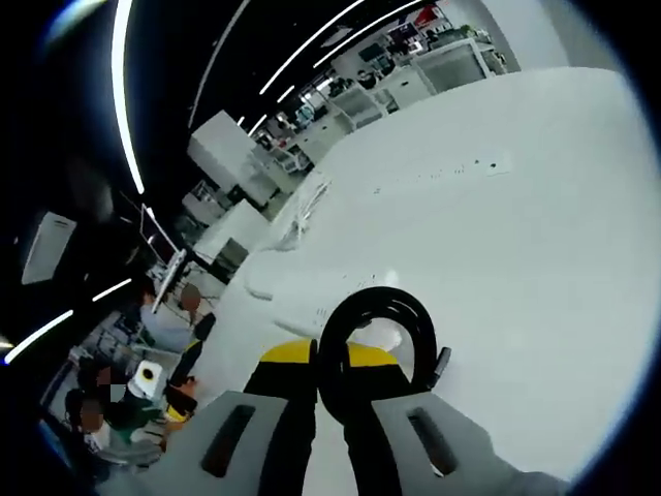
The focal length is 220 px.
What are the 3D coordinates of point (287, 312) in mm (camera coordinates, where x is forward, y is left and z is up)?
(343, 68, -107)

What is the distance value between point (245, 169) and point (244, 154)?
1.188 feet

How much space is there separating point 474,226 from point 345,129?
8.238 feet

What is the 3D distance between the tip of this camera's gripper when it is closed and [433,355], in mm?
56

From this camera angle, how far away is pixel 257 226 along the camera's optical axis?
2205 millimetres

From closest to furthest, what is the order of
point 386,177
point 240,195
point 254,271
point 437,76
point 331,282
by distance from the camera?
point 331,282 < point 386,177 < point 254,271 < point 437,76 < point 240,195

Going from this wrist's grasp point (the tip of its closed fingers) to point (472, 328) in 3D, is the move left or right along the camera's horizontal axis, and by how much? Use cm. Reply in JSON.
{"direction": "right", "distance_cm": 11.8}

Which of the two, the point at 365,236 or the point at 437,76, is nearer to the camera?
the point at 365,236

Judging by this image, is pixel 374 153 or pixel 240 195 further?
pixel 240 195

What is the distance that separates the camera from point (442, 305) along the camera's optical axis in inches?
7.58

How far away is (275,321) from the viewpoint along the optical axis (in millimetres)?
361

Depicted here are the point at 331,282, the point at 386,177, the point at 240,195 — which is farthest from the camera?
the point at 240,195

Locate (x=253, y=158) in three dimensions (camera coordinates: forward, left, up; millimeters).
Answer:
(3799, 1464, 1719)

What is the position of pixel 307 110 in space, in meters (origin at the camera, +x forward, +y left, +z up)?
(3.810, 0.450, 2.804)

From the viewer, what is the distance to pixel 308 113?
385.1 centimetres

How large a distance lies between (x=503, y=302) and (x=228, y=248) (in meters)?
2.22

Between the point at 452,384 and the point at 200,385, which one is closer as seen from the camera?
the point at 452,384

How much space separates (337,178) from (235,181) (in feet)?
14.43

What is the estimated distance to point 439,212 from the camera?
0.893 ft

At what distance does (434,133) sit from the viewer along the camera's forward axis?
0.43 meters

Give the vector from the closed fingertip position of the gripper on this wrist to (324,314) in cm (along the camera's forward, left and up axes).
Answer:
(16.0, 1.7, -3.6)

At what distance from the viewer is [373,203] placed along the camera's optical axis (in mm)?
405

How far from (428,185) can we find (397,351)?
0.875 feet

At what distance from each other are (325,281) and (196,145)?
5.12 meters

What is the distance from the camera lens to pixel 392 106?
1.86m

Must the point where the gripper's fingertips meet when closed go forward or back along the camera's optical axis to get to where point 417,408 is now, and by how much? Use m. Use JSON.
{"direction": "back", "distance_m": 0.074}

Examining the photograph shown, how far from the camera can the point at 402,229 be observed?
11.94 inches
